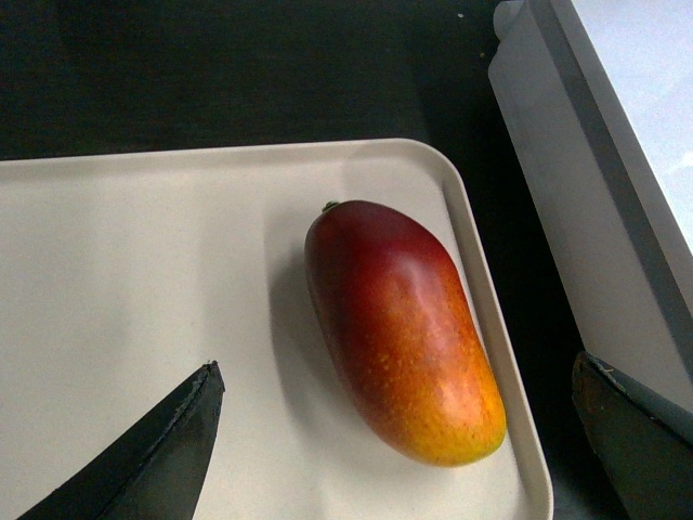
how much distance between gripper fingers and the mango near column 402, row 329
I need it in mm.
About 51 mm.

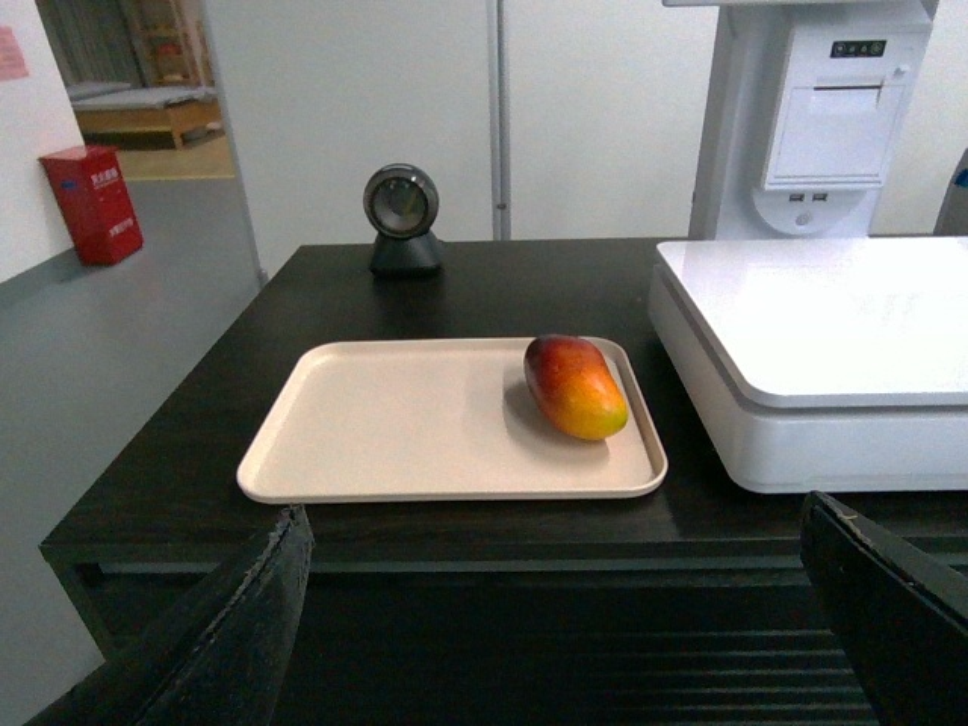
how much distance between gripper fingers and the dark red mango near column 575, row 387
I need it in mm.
About 345 mm.

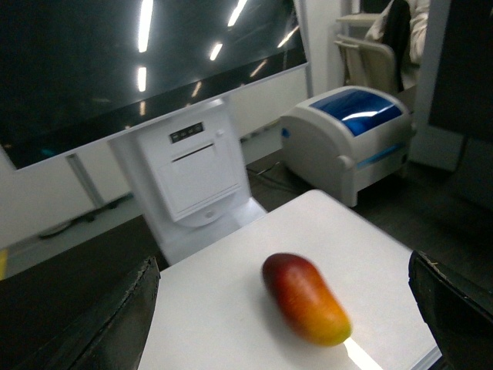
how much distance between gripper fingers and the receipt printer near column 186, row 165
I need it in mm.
About 353 mm.

